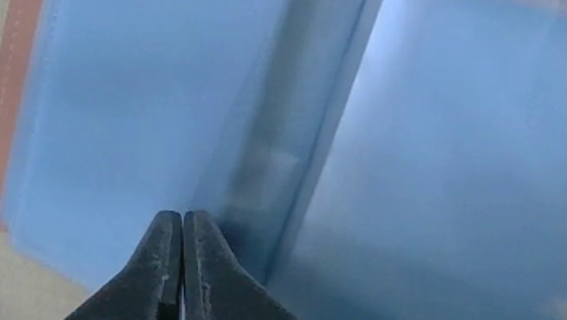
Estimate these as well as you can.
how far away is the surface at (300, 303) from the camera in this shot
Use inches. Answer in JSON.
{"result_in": 5.5}
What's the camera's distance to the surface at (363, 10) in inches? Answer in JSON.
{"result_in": 5.3}
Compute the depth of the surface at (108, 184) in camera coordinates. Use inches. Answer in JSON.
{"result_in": 6.1}
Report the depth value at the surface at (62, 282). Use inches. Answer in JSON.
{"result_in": 7.2}
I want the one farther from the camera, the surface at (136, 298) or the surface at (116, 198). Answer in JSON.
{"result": "surface at (116, 198)"}
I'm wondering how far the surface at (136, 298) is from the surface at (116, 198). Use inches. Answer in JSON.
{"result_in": 2.6}
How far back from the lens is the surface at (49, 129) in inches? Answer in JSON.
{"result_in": 6.3}
